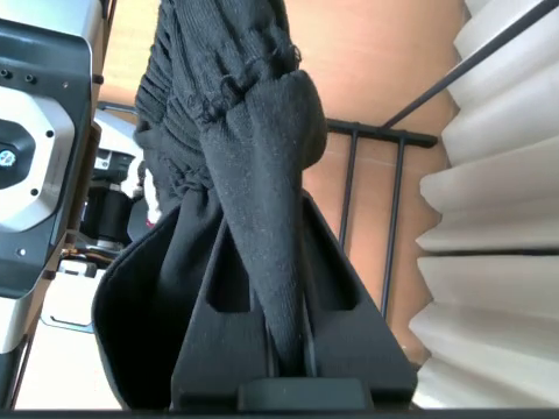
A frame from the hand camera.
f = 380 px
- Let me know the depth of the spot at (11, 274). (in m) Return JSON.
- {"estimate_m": 0.353}
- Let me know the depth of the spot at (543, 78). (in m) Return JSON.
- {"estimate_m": 0.841}
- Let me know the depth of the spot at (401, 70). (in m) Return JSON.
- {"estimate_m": 1.255}
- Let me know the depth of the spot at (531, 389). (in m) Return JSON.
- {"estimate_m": 0.777}
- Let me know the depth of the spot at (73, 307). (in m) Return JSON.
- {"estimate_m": 0.916}
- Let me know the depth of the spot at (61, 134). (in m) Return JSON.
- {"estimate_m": 0.375}
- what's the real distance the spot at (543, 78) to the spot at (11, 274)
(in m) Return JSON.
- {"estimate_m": 1.018}
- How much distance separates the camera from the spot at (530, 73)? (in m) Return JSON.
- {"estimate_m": 0.911}
